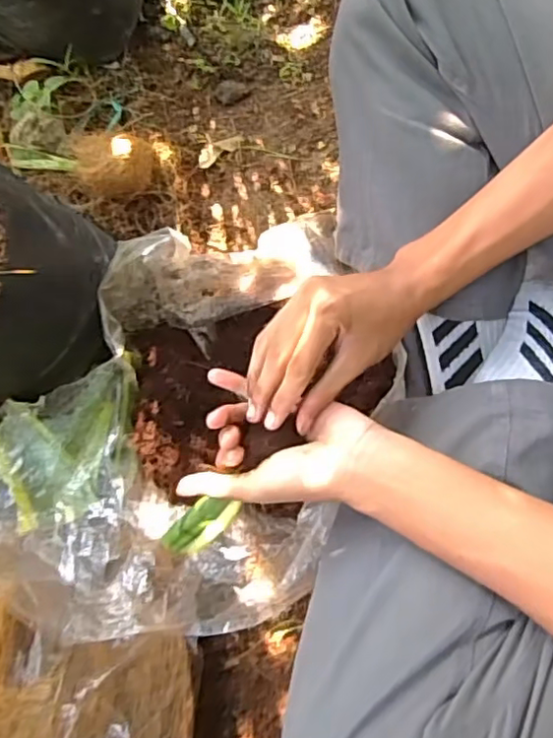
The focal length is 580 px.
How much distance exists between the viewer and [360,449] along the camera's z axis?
1.410ft

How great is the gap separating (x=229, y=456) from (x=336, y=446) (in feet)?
0.253

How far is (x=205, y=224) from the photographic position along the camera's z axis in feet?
2.152

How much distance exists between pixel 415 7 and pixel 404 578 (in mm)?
422

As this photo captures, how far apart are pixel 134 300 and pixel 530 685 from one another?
0.470m

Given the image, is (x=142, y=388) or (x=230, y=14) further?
(x=230, y=14)

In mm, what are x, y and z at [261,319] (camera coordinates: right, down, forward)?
(-7, -56, 612)

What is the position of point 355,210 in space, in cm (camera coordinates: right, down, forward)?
(7.9, -15.4, 53.9)

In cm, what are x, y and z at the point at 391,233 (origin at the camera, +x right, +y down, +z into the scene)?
(10.7, -12.6, 51.2)

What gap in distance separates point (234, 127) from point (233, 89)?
4.7cm

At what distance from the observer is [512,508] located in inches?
15.03

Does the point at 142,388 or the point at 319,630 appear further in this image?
the point at 142,388

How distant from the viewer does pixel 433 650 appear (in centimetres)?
38.5

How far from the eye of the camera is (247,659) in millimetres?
606

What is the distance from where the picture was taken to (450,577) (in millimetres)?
408

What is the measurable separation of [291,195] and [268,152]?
0.061 m

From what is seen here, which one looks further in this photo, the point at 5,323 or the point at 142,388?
the point at 142,388

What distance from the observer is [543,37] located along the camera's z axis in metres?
0.391

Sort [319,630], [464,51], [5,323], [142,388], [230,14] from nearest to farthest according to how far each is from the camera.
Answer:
[464,51] → [319,630] → [5,323] → [142,388] → [230,14]

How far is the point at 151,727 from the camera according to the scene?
0.541 meters

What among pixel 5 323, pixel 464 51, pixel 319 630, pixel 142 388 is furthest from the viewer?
pixel 142 388

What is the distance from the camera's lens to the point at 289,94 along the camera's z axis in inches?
25.93

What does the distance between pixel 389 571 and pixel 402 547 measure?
0.018m
